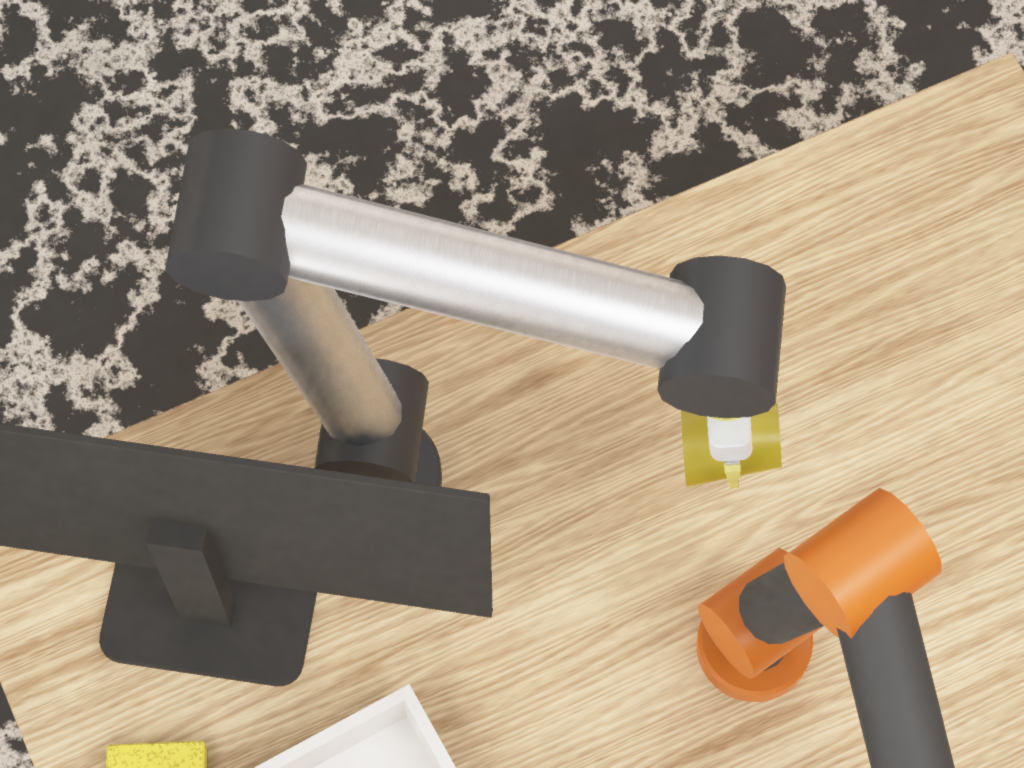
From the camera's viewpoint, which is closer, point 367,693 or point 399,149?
point 367,693

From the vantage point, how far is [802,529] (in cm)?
272.6

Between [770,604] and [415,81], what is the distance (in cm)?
147.3

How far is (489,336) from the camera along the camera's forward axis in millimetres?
2808

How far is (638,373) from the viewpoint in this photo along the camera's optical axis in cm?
279.1

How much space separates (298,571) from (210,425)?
299 mm

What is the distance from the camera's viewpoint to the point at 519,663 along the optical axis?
8.766 feet

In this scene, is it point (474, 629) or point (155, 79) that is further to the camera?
point (155, 79)

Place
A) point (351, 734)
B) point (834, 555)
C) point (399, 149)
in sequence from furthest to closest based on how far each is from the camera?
1. point (399, 149)
2. point (351, 734)
3. point (834, 555)

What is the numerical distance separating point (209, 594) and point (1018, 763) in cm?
86.2

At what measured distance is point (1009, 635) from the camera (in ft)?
8.80

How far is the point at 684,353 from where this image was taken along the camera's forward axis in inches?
85.72

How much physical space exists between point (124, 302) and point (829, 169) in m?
1.12

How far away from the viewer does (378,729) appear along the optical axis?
8.633ft

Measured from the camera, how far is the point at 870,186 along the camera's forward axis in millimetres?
2874

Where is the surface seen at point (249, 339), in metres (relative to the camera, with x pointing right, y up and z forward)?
(-0.366, 0.062, 3.500)

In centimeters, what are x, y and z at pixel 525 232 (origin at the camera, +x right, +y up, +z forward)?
(1.9, 21.5, 355.9)
